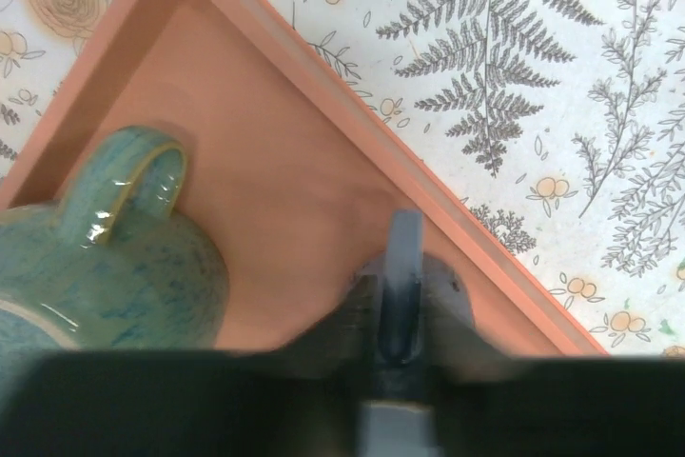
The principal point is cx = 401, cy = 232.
From the spot where the gripper fingertips meet, where is the handle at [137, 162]? I want three numbers in centimetres, along the camera axes x right, y up, z backward.
(-9.6, 4.5, -0.1)
Suppose the fingertips of the gripper sit at the origin. Along the camera axes, x right, y up, z backward, where is the teal mug, in centimetres?
(-9.9, 0.3, 0.7)
